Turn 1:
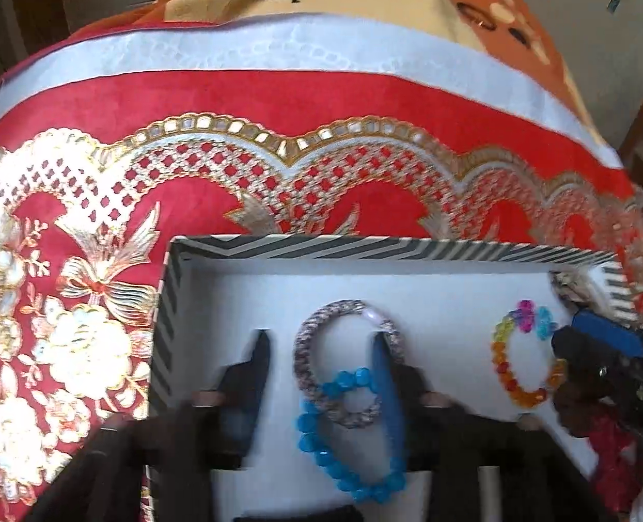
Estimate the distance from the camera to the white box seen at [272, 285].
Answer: ~6.3 inches
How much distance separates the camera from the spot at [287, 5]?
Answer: ~7.0 inches
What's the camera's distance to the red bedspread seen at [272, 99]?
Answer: ~6.7 inches
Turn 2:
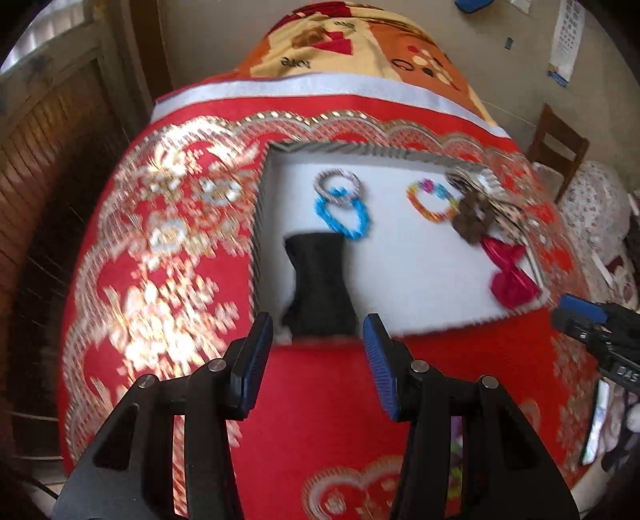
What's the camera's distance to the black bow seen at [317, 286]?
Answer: ~6.7 inches
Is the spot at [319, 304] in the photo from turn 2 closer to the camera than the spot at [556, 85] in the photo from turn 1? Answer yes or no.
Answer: yes
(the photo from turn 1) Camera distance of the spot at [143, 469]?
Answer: ~2.6 inches
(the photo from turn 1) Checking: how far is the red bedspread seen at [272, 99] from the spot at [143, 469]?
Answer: ~7.4 inches
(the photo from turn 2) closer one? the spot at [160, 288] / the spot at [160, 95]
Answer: the spot at [160, 288]
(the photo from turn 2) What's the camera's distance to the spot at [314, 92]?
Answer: ~12.4 inches
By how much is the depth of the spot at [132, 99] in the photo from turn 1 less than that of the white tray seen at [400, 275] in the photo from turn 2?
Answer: 3.2 inches
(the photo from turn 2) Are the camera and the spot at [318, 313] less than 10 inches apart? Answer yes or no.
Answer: yes
